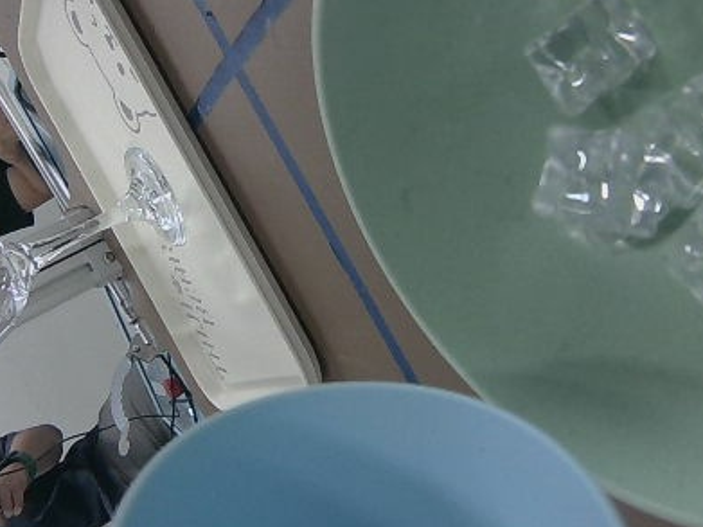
what depth is the bowl at pixel 479,2 at
Report lengths in meters. Number only.
0.189

Report the depth value at the ice at pixel 649,155. Report lengths in meters. Number only.
0.192

farther from camera: pixel 615,348 than pixel 560,495? (yes/no)
yes

Quick one: depth of pixel 380,148, in meters? Number only.
0.204

Pixel 574,38 — depth, in meters? Number only.
0.191

How far is the bowl at pixel 479,2 located from the ice at pixel 649,155, in meters? Number only.
0.052

